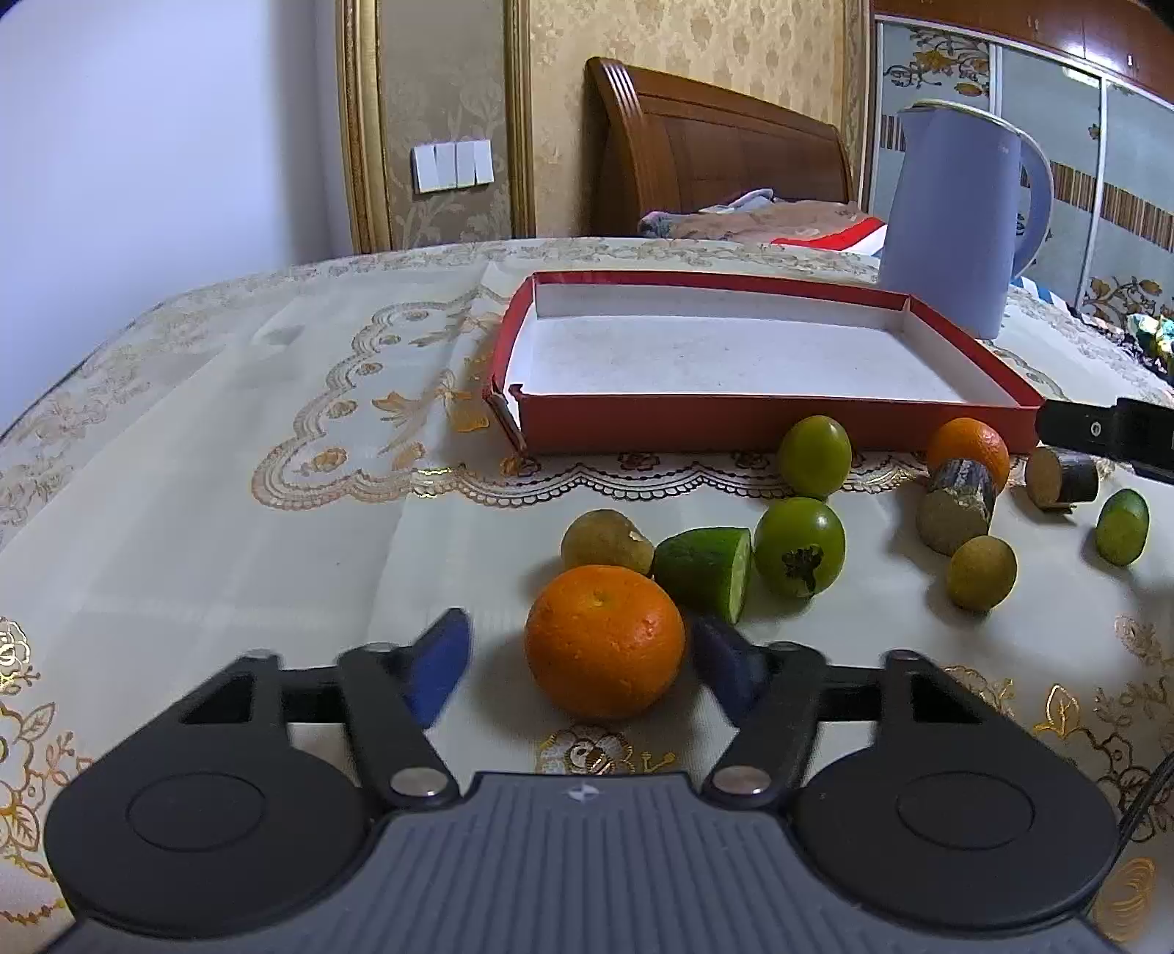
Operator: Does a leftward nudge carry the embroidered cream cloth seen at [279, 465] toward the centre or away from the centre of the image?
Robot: away from the centre
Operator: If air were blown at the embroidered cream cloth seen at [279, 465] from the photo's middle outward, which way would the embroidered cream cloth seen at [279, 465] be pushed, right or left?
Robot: left
